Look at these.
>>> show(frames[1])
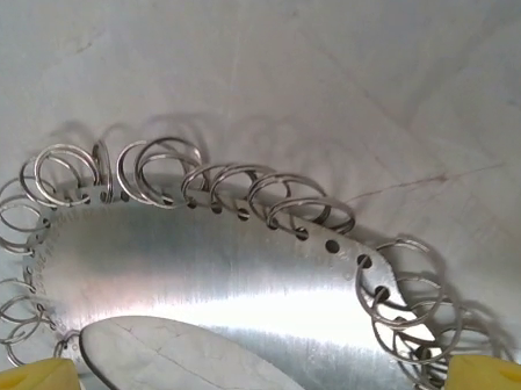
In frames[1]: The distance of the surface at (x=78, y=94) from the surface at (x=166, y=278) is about 75 mm.
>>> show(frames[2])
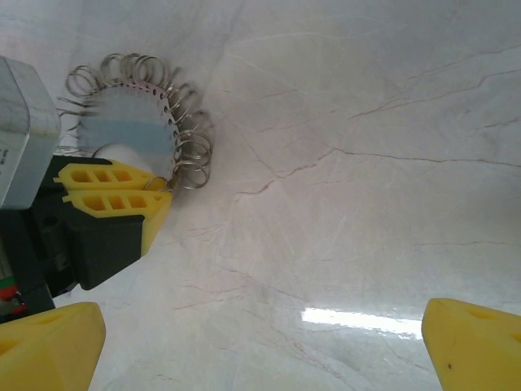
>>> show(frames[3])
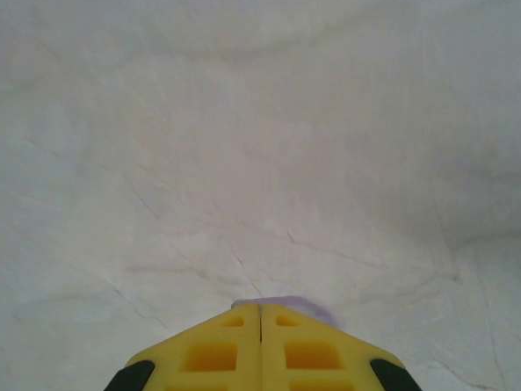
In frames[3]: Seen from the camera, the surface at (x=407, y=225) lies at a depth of 207 mm.
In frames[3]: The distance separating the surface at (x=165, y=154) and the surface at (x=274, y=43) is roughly 125 mm.
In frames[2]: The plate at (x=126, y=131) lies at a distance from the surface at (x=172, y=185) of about 70 mm.
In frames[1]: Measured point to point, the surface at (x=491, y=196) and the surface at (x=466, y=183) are 7 mm apart.
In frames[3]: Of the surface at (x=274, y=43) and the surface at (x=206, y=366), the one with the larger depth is the surface at (x=274, y=43).
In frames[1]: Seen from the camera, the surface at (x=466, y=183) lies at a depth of 113 mm.
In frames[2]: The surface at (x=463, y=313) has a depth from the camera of 77 mm.
